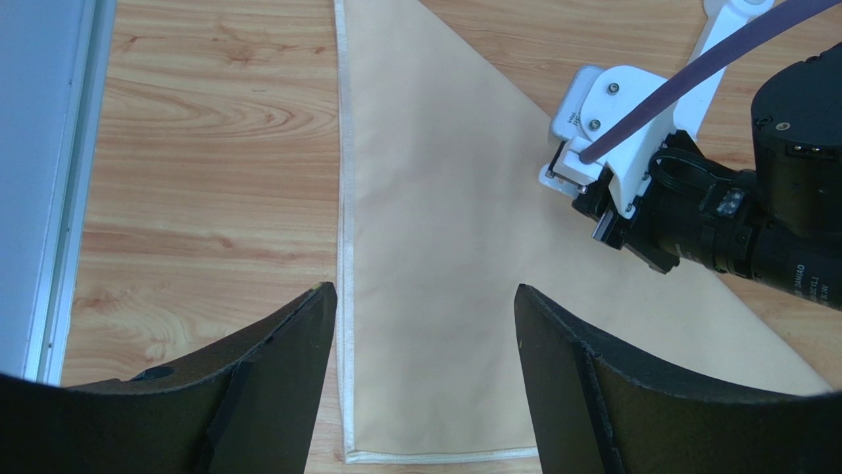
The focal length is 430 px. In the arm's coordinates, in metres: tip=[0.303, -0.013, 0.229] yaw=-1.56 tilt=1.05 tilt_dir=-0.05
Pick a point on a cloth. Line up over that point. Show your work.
Cloth: pixel (457, 231)
Where the gripper would land: (401, 306)
Offset right in the picture: about 0.048 m
Offset up in the picture: about 0.065 m
Picture right, in the arm's axes = (cos(yaw), sin(yaw)) = (cos(-1.56), sin(-1.56)) = (0.011, -1.000)
Picture up, in the arm's axes = (-sin(yaw), cos(yaw)) = (1.000, 0.011)
Move = offset right * picture right + offset up * picture up = 0.048 * (0.011, -1.000) + 0.065 * (1.000, 0.011) = (0.066, -0.047) m
Goal = tip + move = (0.303, -0.013) + (0.066, -0.047) = (0.369, -0.060) m
Distance to move = sqrt(0.066^2 + (-0.047)^2) = 0.081 m
Lined up before the move (within 0.02 m)? 0.081 >= 0.02, so no
